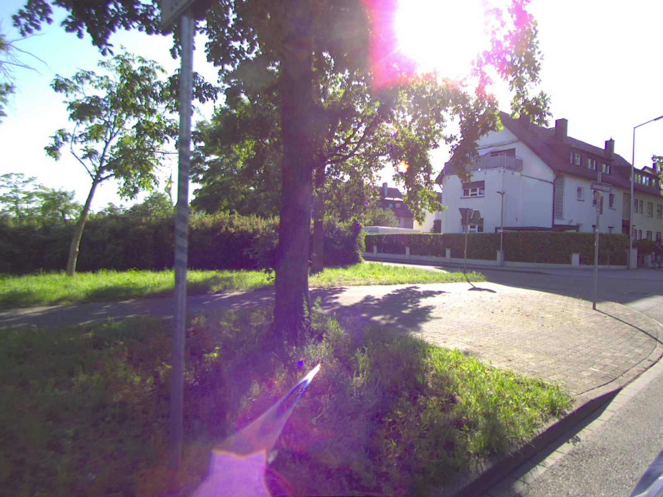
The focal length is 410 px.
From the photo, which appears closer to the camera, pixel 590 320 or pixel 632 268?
pixel 590 320

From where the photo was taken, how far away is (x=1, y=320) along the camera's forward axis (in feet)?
19.8

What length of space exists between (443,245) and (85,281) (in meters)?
24.4

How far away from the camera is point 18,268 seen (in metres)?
15.4

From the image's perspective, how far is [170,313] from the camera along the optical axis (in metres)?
6.69

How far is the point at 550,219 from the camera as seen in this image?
29.0m

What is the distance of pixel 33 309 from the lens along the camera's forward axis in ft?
23.0

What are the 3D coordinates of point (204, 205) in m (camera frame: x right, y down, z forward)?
(-0.65, -0.21, 2.13)

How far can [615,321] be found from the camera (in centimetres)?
737

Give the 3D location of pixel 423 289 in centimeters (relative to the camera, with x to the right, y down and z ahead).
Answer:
(251, 107, 1110)

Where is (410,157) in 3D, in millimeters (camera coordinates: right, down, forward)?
(2319, -2545, 11835)

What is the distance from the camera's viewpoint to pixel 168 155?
11.8 metres

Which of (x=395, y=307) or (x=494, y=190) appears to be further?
(x=494, y=190)

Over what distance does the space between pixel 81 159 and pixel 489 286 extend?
12374 mm

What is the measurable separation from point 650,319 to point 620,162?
128 ft

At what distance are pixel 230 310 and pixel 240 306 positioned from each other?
2.83ft

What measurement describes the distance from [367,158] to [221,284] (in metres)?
8.26

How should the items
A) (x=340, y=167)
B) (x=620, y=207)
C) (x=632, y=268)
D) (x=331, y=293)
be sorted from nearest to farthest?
(x=331, y=293), (x=340, y=167), (x=632, y=268), (x=620, y=207)

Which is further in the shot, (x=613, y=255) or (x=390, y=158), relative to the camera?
(x=613, y=255)

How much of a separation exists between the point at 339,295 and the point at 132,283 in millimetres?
4697

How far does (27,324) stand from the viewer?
19.6ft

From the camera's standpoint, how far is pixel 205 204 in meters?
2.15

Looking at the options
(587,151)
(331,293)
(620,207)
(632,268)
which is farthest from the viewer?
(620,207)
